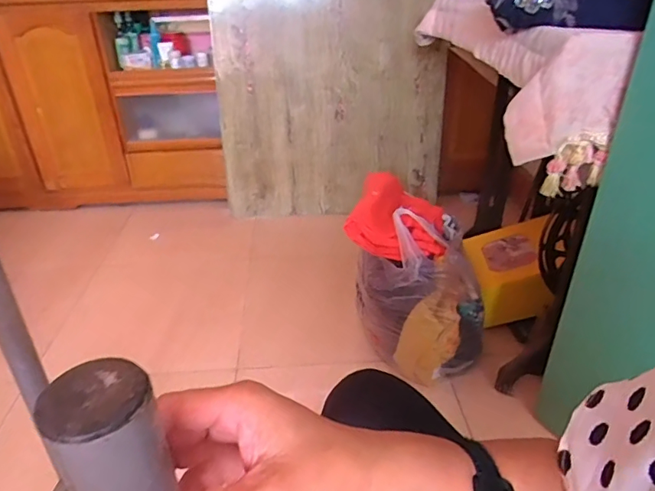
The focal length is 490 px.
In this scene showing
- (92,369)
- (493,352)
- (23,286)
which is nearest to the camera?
(92,369)

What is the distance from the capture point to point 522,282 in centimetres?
121.9

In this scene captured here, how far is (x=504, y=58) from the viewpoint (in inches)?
35.03

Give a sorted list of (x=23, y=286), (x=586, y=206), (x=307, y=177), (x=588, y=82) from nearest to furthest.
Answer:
(x=588, y=82)
(x=586, y=206)
(x=23, y=286)
(x=307, y=177)

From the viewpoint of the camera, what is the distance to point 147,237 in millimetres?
1778

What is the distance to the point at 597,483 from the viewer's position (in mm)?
303

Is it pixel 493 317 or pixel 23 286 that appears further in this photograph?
pixel 23 286

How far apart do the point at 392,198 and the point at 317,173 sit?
0.709 metres

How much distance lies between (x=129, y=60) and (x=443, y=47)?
1.090m

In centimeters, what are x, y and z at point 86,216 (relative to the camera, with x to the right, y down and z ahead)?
(-97.3, -11.9, 194.6)

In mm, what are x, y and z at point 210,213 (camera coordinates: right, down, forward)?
(-458, -124, 1906)

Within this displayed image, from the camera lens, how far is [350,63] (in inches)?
67.62

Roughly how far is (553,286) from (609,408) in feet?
2.785

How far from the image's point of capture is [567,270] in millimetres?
1065

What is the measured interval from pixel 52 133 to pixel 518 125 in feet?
5.789

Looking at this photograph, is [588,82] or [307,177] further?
[307,177]

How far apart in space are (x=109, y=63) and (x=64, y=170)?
48.0 centimetres

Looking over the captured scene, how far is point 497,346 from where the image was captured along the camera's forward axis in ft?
4.127

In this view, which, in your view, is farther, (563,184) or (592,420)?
(563,184)

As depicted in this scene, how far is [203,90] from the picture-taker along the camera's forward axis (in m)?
1.801

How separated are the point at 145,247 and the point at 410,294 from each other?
106.3 cm

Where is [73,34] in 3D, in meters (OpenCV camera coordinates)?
(-0.865, -0.718, 1.646)

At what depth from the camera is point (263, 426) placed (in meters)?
0.246
